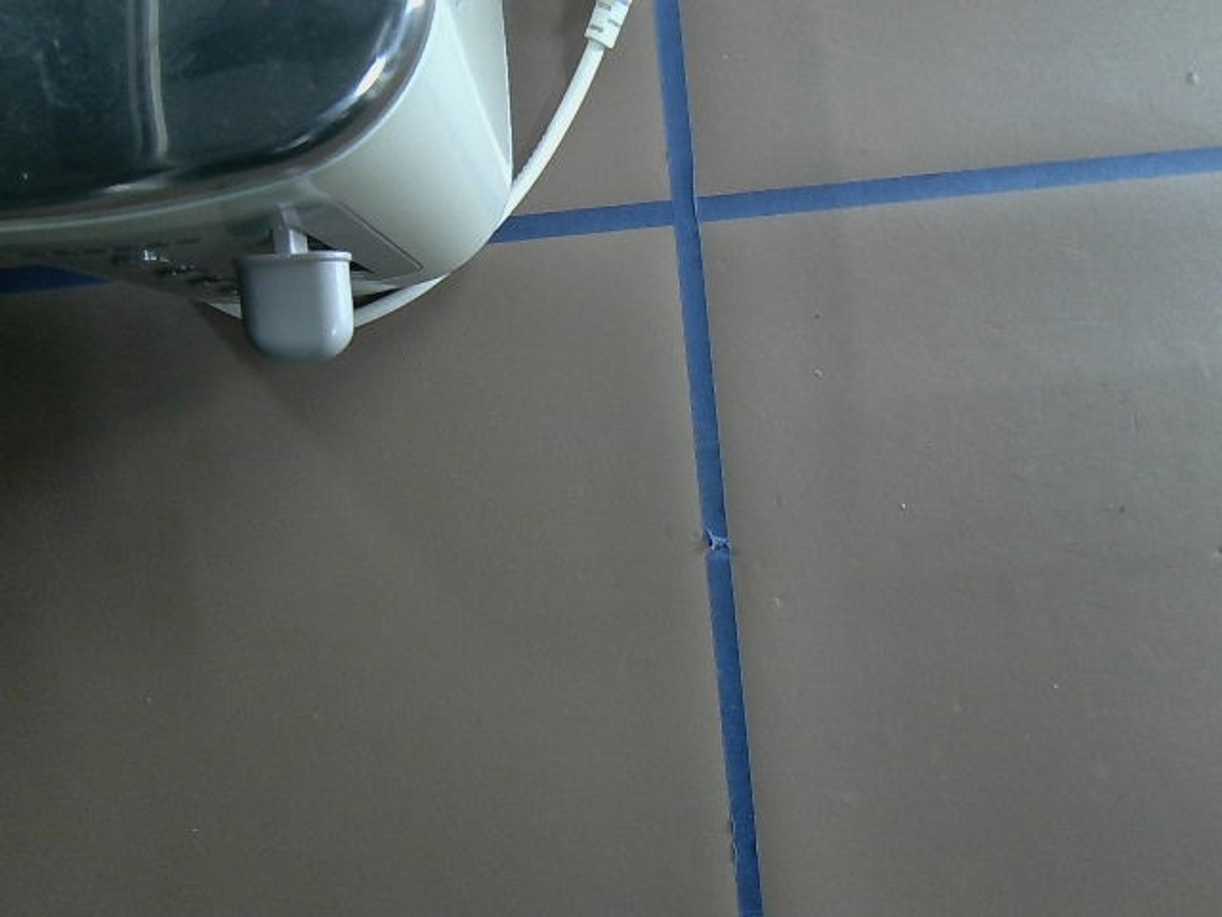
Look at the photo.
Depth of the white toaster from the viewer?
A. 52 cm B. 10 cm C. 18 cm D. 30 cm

C

